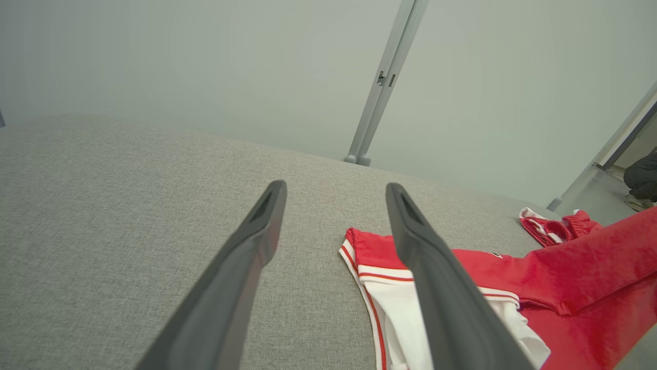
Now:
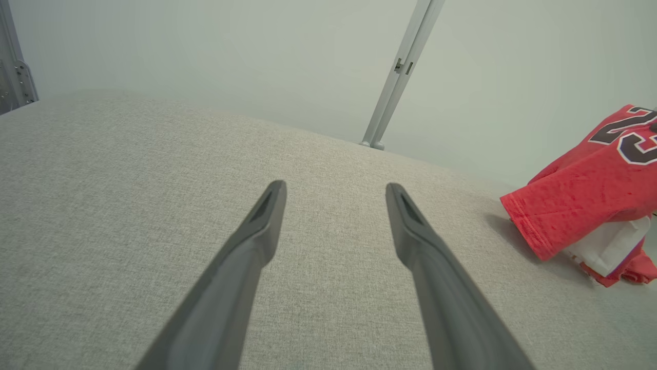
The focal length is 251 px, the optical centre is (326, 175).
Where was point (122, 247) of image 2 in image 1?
[70, 305]
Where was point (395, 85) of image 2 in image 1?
[378, 98]
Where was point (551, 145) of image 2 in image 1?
[536, 150]
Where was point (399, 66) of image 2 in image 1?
[382, 78]
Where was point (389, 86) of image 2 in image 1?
[372, 99]
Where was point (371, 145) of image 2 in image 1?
[358, 158]
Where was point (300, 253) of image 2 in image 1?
[276, 297]
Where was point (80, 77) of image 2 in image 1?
[50, 99]
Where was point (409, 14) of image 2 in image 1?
[389, 27]
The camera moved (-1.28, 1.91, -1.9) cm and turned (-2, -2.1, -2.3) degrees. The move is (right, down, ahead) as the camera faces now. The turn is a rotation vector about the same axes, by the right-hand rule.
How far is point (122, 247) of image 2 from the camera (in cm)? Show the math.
Same point in image 1: (70, 305)
Lens distortion: too large to triangulate
Depth ≈ 18.2 cm
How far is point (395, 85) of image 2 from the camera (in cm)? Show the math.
Same point in image 1: (378, 98)
Lens distortion: small
Corrected for the turn = (378, 98) rotated by (2, 2.1, 2.3) degrees = (392, 90)
Parallax in y = 90 − 85 = 5 px, too small to triangulate
Depth ≈ 70.1 cm
